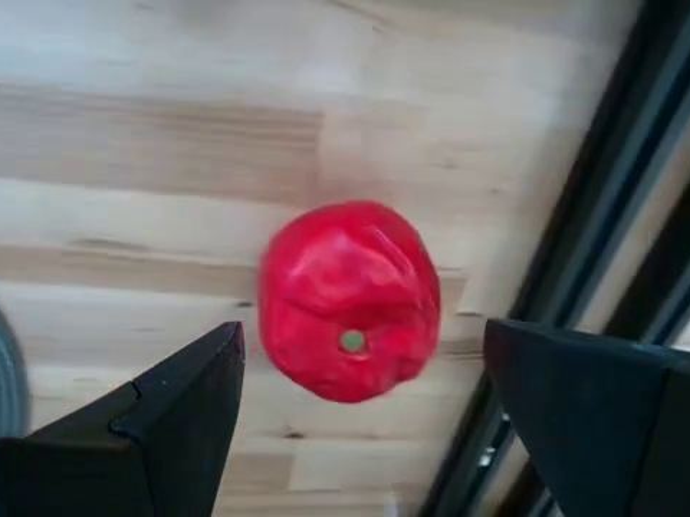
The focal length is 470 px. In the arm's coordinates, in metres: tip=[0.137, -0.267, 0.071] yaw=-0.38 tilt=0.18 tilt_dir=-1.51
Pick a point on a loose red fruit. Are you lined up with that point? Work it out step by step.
Loose red fruit: pixel (350, 299)
Going straight down, the gripper lands at: (353, 274)
Error right in the picture: about -0.001 m
Error up in the picture: about -0.007 m
Picture right, in the arm's axes = (cos(yaw), sin(yaw)) = (cos(-0.38), sin(-0.38)) = (0.929, -0.371)
Picture up, in the arm's axes = (-sin(yaw), cos(yaw)) = (0.371, 0.929)
Move = error right * picture right + error up * picture up = -0.001 * (0.929, -0.371) + (-0.007) * (0.371, 0.929) = (-0.004, -0.006) m
New position = tip + move = (0.137, -0.267) + (-0.004, -0.006) = (0.133, -0.273) m
Distance to move = sqrt((-0.004)^2 + (-0.006)^2) = 0.007 m
Lined up (within 0.02 m)? 0.007 < 0.02, so yes
